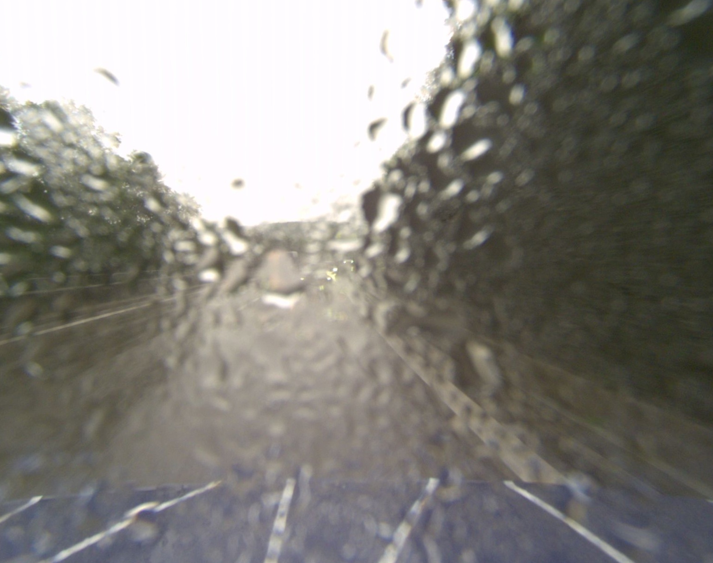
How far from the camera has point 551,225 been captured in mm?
6525

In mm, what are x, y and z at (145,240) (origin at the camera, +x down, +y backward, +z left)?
(-3405, -32757, 17621)

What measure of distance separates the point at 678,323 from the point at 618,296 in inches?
31.7

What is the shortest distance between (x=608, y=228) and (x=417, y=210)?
1048cm

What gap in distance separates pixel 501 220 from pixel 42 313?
12.5 meters

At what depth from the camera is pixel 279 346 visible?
8.09m

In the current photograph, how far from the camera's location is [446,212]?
38.7 feet

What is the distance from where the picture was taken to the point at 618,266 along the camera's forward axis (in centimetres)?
509

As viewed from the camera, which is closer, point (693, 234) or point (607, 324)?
point (693, 234)

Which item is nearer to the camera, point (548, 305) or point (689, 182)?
point (689, 182)

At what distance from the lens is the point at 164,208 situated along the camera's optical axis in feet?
106

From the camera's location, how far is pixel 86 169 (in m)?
25.9

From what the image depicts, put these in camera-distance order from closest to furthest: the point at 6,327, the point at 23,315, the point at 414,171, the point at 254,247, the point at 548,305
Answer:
the point at 548,305, the point at 6,327, the point at 23,315, the point at 414,171, the point at 254,247

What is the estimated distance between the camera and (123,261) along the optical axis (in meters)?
25.1

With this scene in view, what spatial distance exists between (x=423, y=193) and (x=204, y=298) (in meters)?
11.1

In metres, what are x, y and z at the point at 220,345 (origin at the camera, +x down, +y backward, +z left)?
(1.28, -8.22, 2.79)

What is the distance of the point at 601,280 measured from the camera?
5261mm

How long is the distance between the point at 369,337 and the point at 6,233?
17.7 metres

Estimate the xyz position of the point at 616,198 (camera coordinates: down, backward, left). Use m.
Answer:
(-0.94, -5.28, -2.85)

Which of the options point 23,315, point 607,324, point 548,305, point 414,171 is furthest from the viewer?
point 414,171

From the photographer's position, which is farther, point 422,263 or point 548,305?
point 422,263

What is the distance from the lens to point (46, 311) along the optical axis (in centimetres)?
1167

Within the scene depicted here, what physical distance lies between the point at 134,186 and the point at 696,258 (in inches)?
1413
